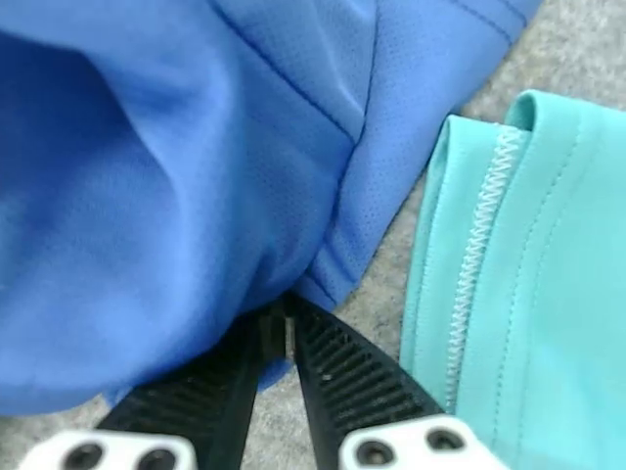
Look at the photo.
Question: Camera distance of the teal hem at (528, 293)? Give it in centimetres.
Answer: 12.0

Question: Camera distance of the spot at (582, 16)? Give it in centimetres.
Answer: 11.7

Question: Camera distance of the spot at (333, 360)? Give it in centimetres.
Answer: 9.6

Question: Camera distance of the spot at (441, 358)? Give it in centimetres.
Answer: 12.2

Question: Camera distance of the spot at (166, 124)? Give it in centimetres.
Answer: 6.8

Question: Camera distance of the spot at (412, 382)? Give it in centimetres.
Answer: 8.9

